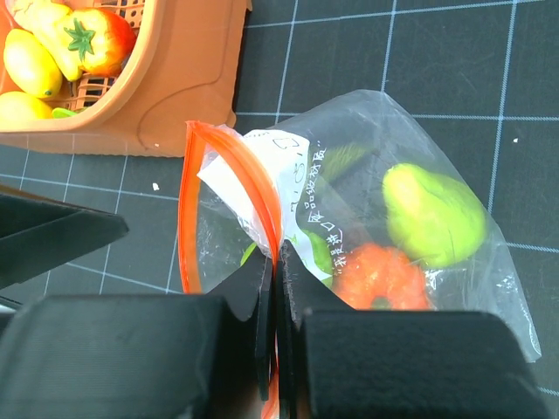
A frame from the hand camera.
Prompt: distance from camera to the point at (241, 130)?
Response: roughly 391 mm

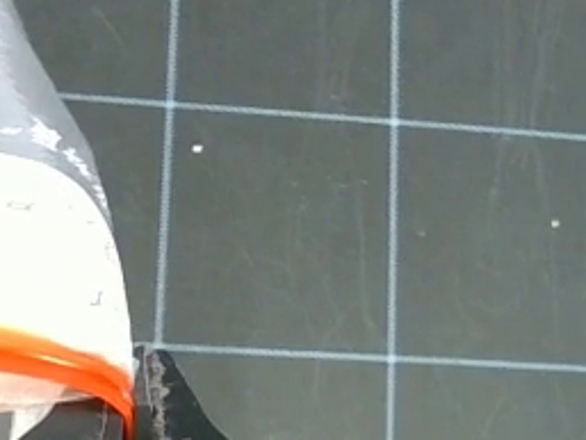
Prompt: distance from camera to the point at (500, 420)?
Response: roughly 415 mm

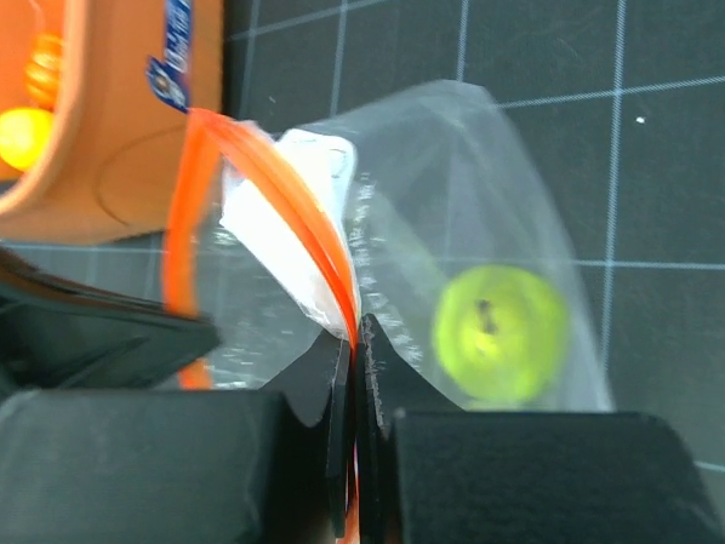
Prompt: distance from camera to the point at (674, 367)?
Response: roughly 266 mm

